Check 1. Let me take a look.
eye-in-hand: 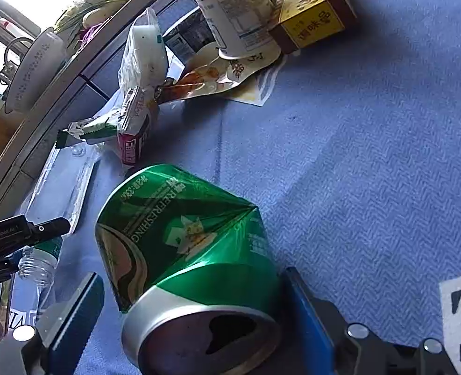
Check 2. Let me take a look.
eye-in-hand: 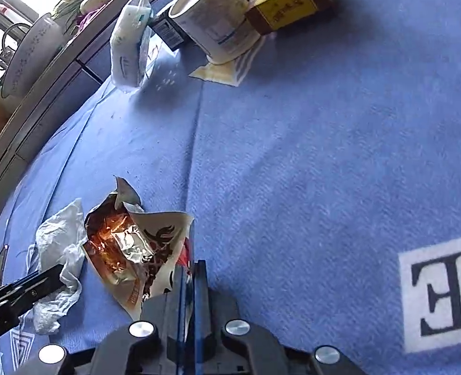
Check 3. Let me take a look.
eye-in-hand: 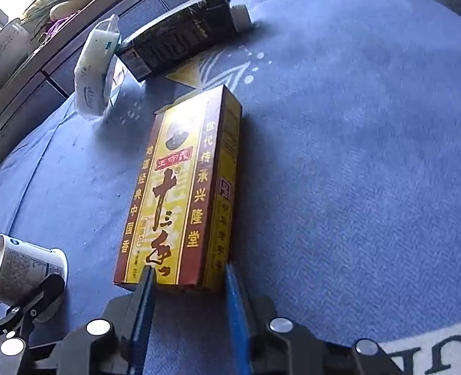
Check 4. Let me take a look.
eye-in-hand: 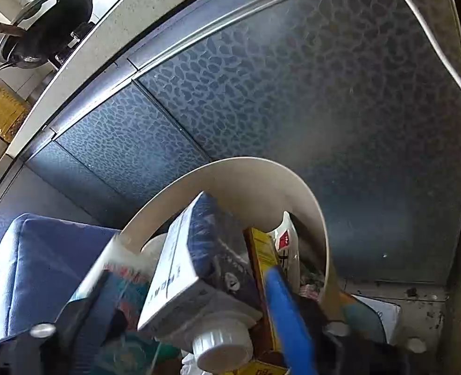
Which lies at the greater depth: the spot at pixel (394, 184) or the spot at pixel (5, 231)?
The spot at pixel (5, 231)
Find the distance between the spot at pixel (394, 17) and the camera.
18.2 centimeters
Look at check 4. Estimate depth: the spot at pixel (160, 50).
30.1 centimeters
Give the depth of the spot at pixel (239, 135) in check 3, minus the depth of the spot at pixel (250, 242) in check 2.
3.8 centimeters
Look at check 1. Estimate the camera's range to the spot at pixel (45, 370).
5.4 centimeters
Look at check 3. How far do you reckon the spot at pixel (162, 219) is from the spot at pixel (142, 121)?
14.7 centimeters
